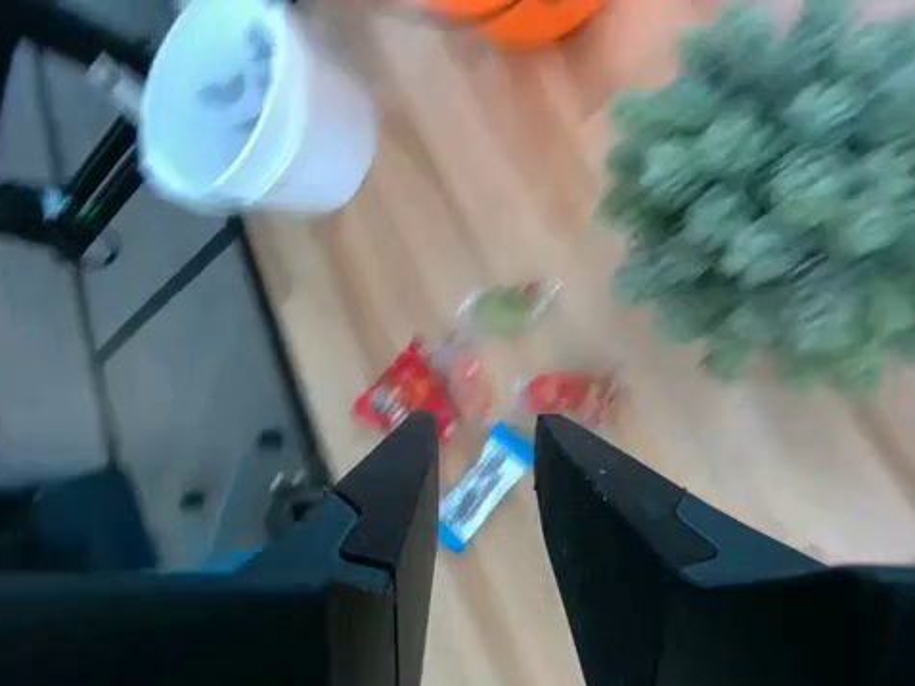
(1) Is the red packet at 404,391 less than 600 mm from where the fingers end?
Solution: Yep.
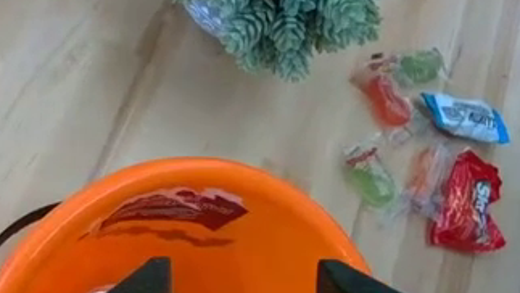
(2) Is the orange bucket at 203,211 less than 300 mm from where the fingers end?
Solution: Yep.
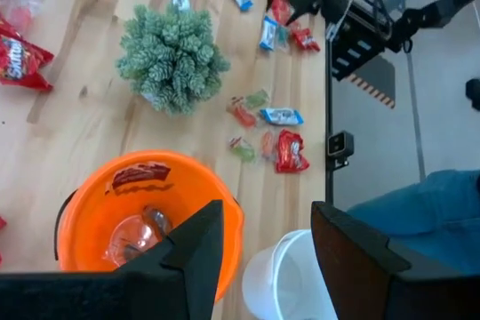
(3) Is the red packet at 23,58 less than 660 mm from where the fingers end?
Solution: Yep.
